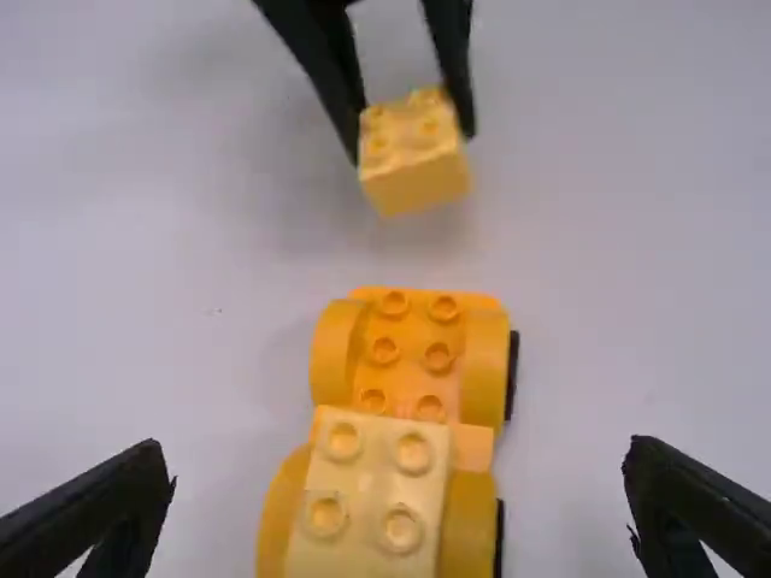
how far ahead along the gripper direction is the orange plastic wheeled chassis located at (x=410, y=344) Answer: Along the tool axis, the orange plastic wheeled chassis located at (x=410, y=344) sits beyond the tool tip by 52 millimetres.
